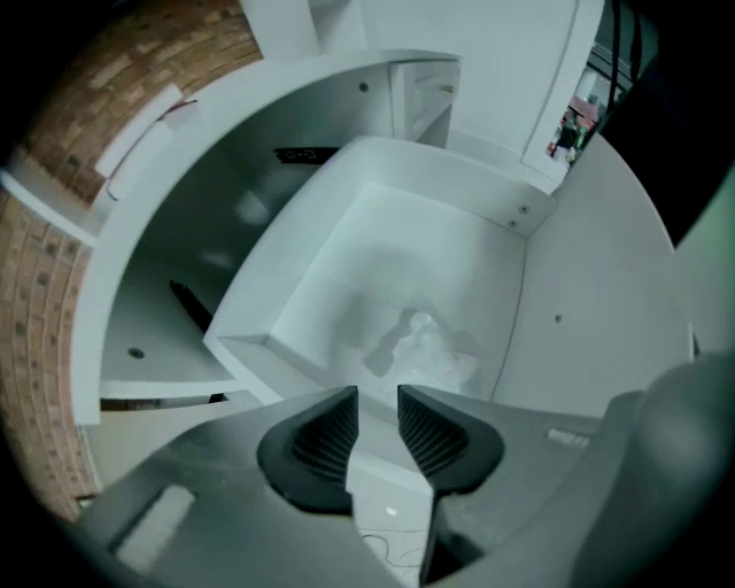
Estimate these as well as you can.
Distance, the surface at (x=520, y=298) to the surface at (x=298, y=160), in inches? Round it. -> The distance is about 20 inches.
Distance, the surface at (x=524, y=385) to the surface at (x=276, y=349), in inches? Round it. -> The distance is about 11 inches.
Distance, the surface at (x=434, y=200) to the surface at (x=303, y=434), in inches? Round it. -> The distance is about 12 inches.
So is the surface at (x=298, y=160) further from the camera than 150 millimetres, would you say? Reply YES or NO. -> YES
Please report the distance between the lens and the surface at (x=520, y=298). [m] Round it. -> It's 0.19 metres away.
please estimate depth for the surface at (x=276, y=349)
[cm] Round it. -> I'd estimate 20 centimetres.
